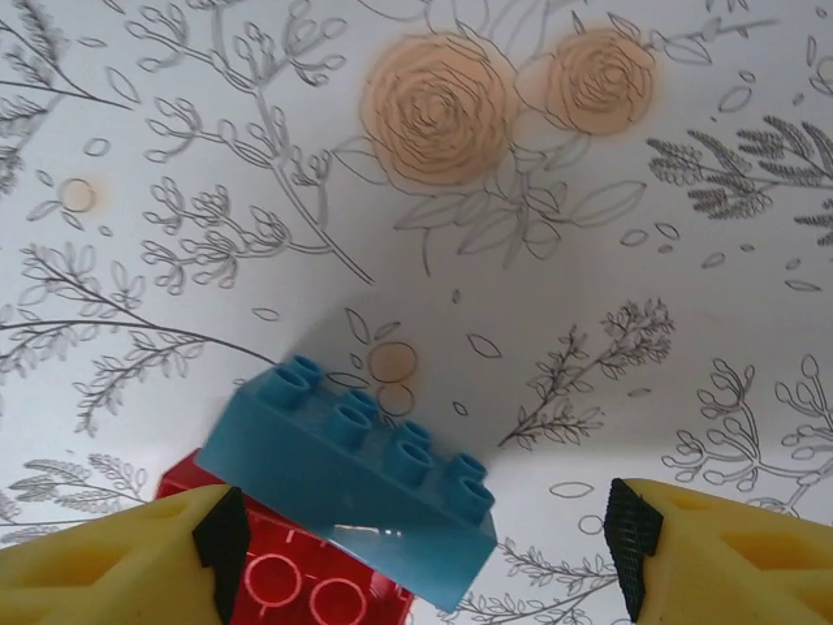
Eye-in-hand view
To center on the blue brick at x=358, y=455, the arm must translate left.
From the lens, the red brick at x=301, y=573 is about 12 centimeters away.
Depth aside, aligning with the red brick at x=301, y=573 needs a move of 3 centimeters left and 3 centimeters down.
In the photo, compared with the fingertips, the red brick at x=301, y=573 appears lower.
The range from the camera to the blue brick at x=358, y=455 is 11 centimeters.
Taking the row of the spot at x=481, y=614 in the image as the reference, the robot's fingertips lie above it.
